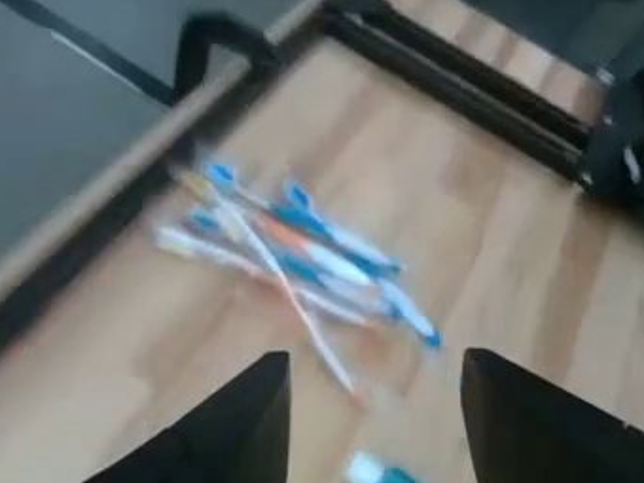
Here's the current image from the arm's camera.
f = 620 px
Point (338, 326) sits 18 inches from the camera.
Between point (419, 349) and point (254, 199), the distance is 7 inches.
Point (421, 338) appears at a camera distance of 19 inches.
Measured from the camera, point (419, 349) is 19 inches away.
